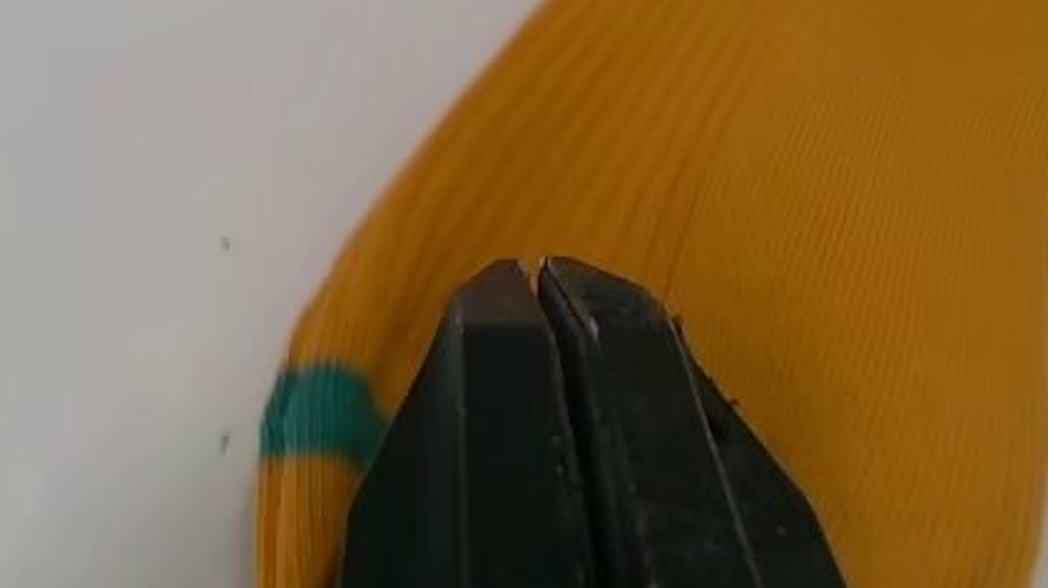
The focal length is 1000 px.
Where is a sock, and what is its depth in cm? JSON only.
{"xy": [792, 98], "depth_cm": 13.7}
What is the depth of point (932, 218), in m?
0.12
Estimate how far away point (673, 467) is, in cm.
6.3
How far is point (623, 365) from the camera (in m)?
0.07
